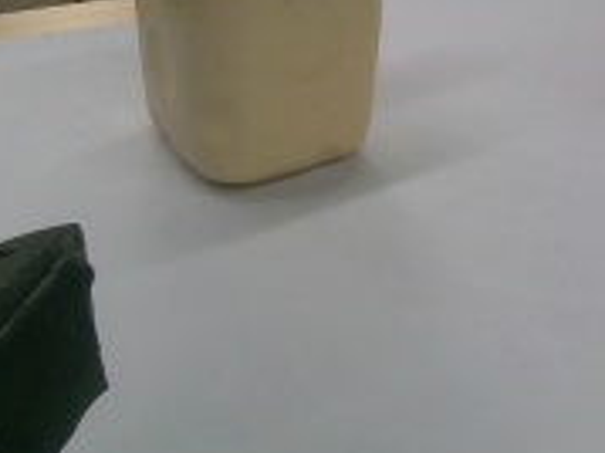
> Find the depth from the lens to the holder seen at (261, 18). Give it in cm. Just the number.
25.3
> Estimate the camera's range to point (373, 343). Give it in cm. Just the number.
23.5
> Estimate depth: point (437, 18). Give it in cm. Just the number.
46.3
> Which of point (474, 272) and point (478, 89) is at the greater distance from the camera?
point (478, 89)
